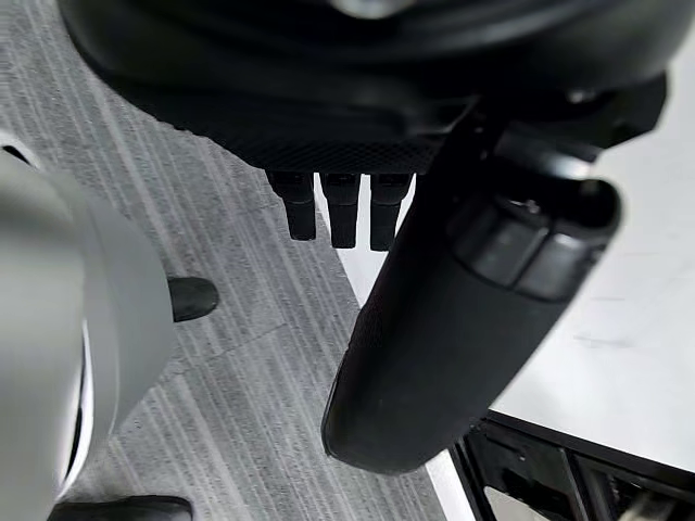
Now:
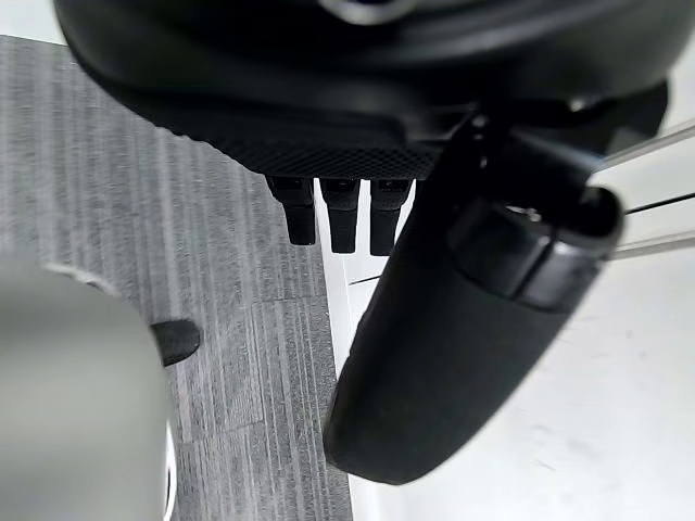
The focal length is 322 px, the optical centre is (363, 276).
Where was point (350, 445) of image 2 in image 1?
on the gripper
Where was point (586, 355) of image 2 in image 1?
hidden
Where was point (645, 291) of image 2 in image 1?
out of view
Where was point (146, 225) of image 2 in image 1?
[104, 154]
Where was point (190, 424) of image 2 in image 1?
[217, 338]
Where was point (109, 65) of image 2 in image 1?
on the gripper
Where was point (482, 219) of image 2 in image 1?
on the gripper
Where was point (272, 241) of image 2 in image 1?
hidden
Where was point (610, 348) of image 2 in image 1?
hidden
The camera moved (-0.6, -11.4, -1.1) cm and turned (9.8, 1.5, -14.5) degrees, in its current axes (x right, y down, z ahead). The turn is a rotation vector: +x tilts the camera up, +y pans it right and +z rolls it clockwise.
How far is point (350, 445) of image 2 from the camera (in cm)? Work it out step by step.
Same point in image 1: it moves with the camera, so can't triangulate
Depth by eye ≈ 6.4 cm
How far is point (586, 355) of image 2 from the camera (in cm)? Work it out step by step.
Same point in image 1: hidden, so can't triangulate
Depth by eye ≈ 25.1 cm
